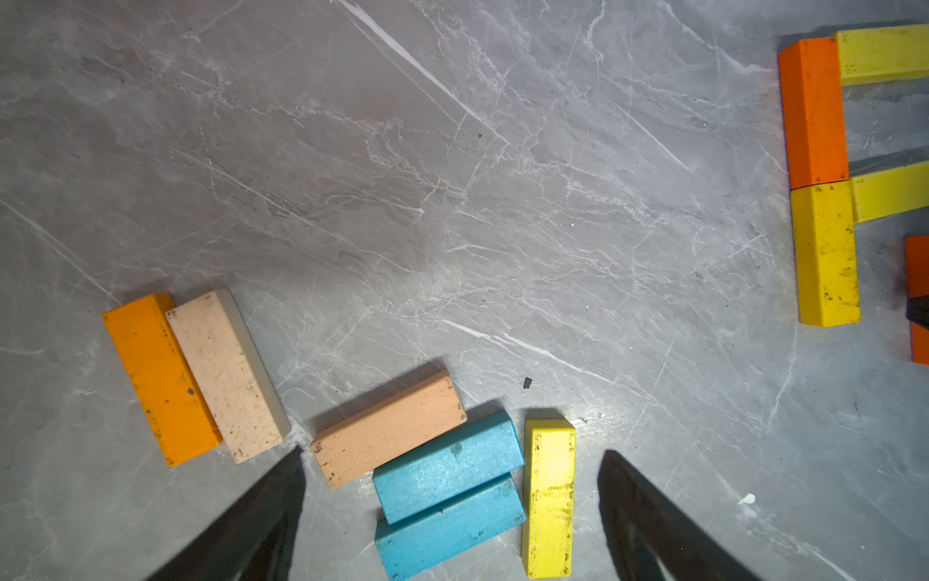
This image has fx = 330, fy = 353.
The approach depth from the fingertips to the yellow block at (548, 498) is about 63 millimetres.
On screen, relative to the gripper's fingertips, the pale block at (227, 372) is higher.
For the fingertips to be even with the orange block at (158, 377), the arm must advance 75 millimetres.
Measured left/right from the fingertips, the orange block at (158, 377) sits 162 millimetres left.
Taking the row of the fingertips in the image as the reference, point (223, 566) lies below it.
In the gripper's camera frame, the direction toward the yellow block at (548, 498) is down.
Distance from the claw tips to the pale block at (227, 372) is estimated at 153 millimetres.
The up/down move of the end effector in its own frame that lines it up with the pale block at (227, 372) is 34 millimetres down.
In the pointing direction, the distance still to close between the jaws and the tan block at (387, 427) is 73 millimetres.
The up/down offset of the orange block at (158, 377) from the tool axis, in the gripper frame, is 34 millimetres down.
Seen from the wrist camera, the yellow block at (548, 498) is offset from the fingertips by 59 millimetres right.
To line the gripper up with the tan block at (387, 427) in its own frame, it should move 39 millimetres left and 68 millimetres down.
